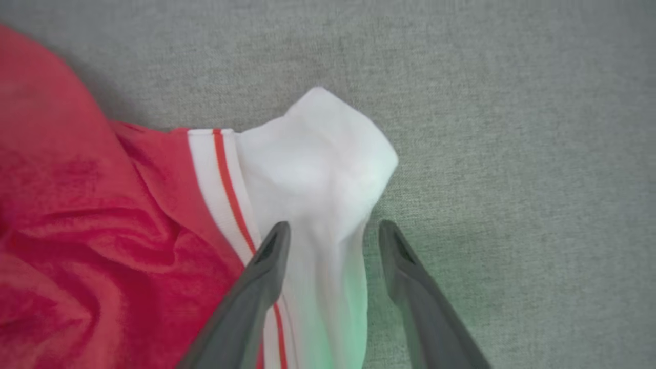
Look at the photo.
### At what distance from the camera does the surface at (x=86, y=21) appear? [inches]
5.1 in

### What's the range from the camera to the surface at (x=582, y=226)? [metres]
0.120 m

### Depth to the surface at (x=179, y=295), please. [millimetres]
108 mm

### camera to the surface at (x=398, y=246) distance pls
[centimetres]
9.0 cm

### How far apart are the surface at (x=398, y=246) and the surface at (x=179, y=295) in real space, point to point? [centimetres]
9.4 cm

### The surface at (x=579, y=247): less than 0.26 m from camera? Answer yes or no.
yes

